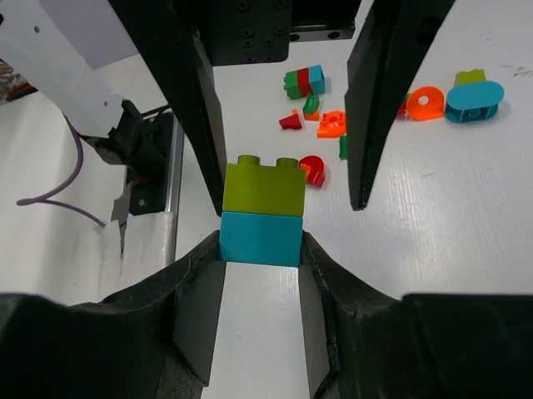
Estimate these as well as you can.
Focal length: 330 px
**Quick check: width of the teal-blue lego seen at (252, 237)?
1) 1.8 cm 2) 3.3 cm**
1)

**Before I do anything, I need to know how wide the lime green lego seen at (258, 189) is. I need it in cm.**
1.8 cm.

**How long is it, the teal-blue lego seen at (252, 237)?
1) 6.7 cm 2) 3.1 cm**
2)

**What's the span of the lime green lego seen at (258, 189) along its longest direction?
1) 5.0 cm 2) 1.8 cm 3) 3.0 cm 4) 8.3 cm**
3)

